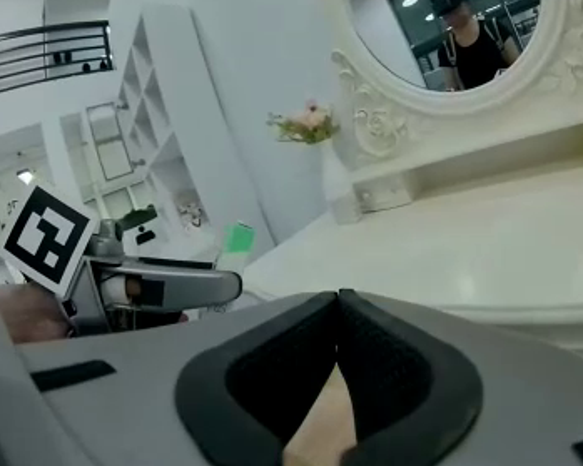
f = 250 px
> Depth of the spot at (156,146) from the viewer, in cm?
about 146.9 cm
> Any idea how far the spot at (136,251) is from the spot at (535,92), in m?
about 2.444 m
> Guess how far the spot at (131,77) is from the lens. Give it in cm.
about 130.3 cm
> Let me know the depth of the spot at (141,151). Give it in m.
about 1.575 m
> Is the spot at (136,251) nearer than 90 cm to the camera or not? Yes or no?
no
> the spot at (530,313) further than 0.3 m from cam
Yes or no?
no
